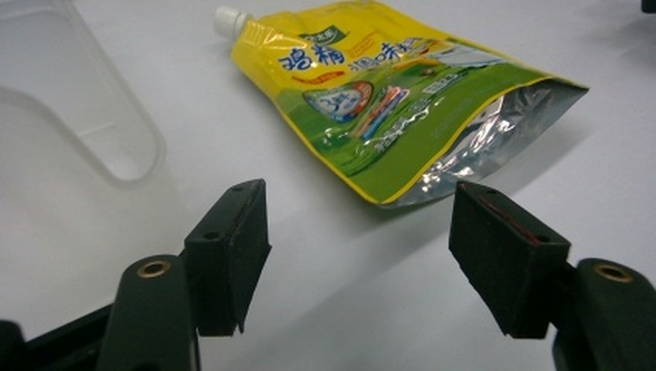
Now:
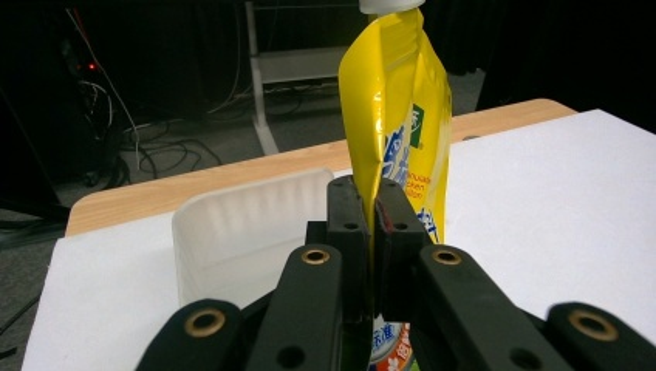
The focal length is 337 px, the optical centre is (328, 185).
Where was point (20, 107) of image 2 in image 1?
out of view
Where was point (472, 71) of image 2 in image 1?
out of view
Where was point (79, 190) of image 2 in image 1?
out of view
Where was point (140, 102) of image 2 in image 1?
out of view
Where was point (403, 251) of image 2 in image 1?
on the gripper
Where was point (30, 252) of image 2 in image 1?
out of view
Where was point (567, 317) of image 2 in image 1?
on the gripper
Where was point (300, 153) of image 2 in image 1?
out of view
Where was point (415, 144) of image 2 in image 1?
moved
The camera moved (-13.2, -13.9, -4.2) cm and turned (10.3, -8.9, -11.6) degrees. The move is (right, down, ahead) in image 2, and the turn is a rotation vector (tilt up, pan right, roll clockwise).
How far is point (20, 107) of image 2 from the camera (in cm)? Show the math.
In image 1: out of view, so can't triangulate
Estimated depth ≈ 112.8 cm
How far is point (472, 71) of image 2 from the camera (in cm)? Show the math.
In image 1: out of view, so can't triangulate
Estimated depth ≈ 234.6 cm
